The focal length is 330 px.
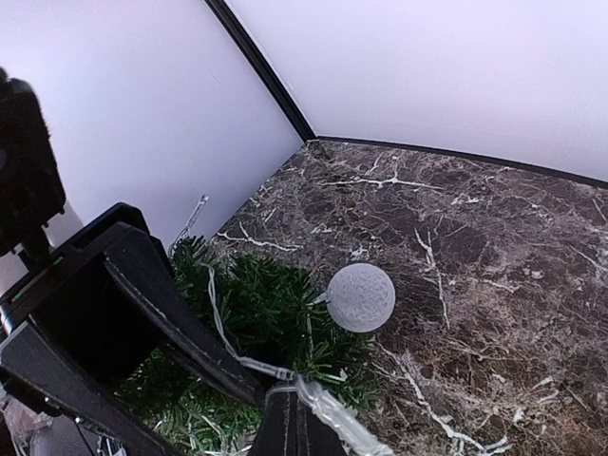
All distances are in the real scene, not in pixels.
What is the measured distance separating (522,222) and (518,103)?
0.576ft

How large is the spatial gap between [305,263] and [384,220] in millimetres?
147

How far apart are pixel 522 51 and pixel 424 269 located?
0.33 metres

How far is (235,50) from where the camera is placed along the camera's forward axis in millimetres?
732

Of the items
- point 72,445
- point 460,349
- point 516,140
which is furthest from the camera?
point 72,445

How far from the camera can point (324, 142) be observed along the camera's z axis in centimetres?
80.4

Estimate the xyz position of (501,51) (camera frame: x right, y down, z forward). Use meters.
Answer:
(0.277, -0.238, 0.333)

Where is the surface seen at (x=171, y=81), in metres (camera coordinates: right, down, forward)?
(-0.288, -0.343, 0.668)

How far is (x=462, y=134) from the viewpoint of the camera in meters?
0.51

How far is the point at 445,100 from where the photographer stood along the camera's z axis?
18.86 inches

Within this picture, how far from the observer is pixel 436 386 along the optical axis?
29.8 centimetres

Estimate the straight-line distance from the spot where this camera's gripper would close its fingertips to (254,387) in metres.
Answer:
0.01

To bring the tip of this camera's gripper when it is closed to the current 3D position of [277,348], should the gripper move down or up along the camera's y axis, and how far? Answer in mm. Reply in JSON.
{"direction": "down", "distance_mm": 20}

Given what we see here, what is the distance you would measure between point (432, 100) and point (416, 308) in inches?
13.95

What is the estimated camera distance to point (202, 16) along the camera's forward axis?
65.9 centimetres

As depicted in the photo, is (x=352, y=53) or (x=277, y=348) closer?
(x=277, y=348)

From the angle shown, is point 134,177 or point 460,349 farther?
point 134,177

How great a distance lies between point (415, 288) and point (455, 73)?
32.9 cm

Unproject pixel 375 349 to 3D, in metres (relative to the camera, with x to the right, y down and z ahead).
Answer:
(0.098, 0.146, 0.370)

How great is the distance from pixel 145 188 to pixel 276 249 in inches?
13.90

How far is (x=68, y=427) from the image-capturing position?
0.56 m

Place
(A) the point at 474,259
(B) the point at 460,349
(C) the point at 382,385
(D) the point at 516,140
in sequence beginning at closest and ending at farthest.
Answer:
(B) the point at 460,349 < (C) the point at 382,385 < (A) the point at 474,259 < (D) the point at 516,140

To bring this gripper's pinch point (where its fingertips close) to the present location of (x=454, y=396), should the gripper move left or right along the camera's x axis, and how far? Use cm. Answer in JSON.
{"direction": "right", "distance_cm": 16.5}

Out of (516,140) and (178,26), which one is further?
(178,26)

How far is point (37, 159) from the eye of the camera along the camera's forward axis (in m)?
0.08

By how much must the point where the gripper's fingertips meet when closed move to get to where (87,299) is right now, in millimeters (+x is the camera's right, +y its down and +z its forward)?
(-84, -23, 17)

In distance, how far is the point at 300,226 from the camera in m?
0.62
